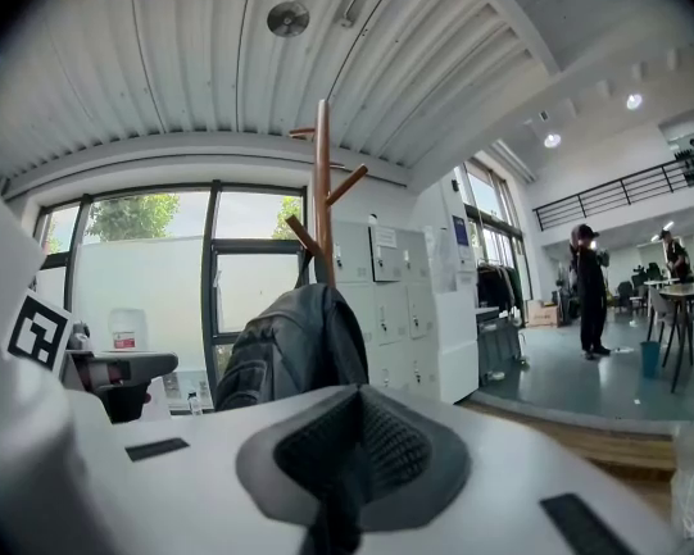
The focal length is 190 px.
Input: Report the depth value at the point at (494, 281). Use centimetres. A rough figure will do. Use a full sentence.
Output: Measured from the camera, the point at (494, 281) is 251 cm away.
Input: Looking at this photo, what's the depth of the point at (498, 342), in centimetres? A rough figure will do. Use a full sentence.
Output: The point at (498, 342) is at a depth of 179 cm.
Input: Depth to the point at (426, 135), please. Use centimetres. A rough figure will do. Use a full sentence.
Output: The distance between the lens and the point at (426, 135) is 167 cm.
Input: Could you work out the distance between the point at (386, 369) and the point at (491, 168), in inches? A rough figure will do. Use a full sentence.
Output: Taking depth into account, the point at (386, 369) and the point at (491, 168) are 252 in apart.
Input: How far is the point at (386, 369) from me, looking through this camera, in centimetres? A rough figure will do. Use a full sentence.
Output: The depth of the point at (386, 369) is 128 cm.
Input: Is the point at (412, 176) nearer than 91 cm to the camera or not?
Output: No
